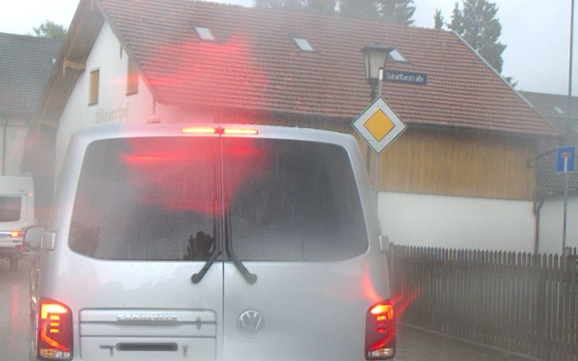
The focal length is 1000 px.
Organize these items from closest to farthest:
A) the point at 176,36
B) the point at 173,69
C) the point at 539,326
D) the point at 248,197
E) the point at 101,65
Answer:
the point at 248,197
the point at 539,326
the point at 173,69
the point at 176,36
the point at 101,65

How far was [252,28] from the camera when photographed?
3700 centimetres

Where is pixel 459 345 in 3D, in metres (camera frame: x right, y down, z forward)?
(1.94, 1.82, 11.66)

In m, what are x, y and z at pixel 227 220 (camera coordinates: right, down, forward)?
(-0.29, 0.18, 4.72)

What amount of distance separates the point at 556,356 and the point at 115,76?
27997mm

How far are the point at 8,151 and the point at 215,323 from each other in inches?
2055

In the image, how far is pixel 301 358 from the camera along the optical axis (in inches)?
186

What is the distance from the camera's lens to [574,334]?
9.66m

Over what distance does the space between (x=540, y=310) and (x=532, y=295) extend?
11.2 inches

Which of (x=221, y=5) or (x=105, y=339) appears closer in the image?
(x=105, y=339)

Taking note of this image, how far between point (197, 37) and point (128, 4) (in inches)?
115

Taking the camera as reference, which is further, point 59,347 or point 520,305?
point 520,305

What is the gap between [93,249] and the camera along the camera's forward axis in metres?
4.56

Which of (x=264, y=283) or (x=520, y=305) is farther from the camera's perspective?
(x=520, y=305)

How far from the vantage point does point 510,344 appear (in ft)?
36.0

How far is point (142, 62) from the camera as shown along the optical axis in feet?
104

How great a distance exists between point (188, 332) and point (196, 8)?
1312 inches

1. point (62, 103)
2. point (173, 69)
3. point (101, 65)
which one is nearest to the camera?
point (173, 69)

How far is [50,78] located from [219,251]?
118 ft

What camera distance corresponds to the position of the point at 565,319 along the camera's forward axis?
9.85 m

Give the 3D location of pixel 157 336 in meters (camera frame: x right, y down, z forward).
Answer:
(-0.61, 0.70, 4.63)

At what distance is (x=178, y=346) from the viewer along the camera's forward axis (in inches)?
181

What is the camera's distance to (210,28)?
3600cm
